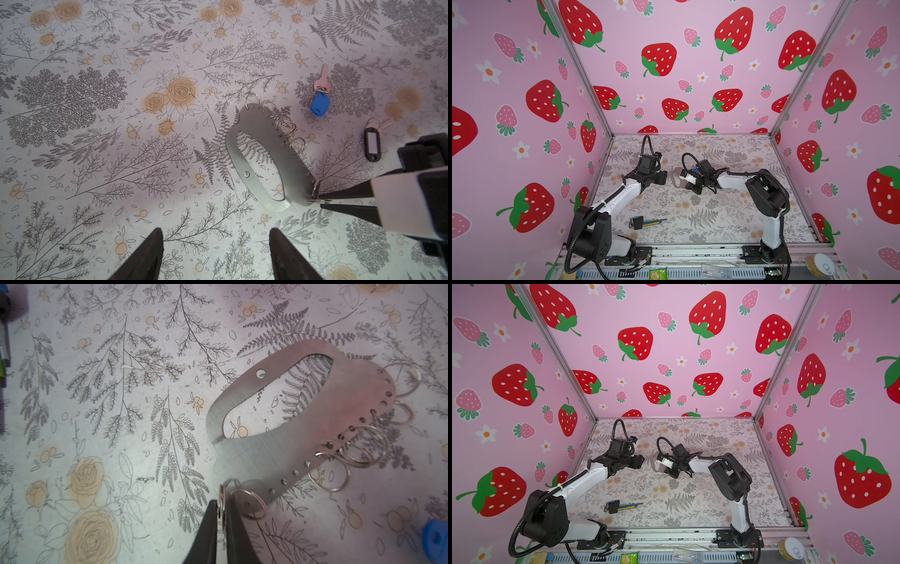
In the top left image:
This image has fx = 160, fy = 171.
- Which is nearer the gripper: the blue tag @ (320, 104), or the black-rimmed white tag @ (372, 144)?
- The answer is the blue tag.
